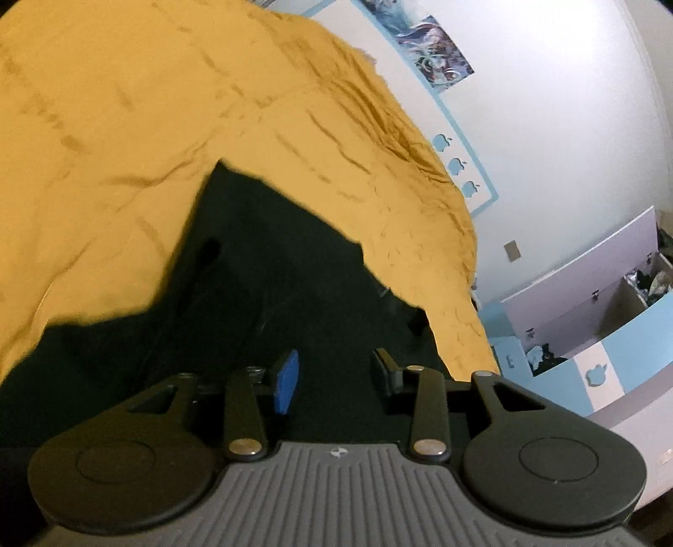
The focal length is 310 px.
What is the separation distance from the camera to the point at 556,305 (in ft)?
5.688

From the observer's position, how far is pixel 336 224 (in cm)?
46.1

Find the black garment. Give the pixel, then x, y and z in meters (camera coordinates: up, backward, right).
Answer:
(269, 295), at (-0.012, -0.223, -0.048)

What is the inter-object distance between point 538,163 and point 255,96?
186.8 centimetres

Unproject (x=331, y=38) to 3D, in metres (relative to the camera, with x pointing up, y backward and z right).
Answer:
(1.105, -1.132, -0.019)

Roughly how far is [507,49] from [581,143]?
0.773 metres

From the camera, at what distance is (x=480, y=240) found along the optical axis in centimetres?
201.1

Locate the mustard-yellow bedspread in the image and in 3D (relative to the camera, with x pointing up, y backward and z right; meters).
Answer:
[126,126], at (0.126, -0.195, -0.173)

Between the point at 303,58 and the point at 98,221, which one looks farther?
the point at 303,58

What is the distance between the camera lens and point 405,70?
4.720 ft

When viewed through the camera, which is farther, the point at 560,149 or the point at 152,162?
the point at 560,149

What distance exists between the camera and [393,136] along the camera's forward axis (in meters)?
1.311

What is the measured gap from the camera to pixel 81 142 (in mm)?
152

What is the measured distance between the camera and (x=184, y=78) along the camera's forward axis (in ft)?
0.977

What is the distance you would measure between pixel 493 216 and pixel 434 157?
0.742 m

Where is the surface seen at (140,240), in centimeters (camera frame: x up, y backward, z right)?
(2.5, -17.4, -12.7)

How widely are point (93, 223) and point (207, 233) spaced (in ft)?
0.264

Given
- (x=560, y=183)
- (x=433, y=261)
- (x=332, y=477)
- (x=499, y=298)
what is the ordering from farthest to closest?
(x=499, y=298) > (x=560, y=183) > (x=433, y=261) > (x=332, y=477)

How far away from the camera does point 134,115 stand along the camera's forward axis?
207 millimetres
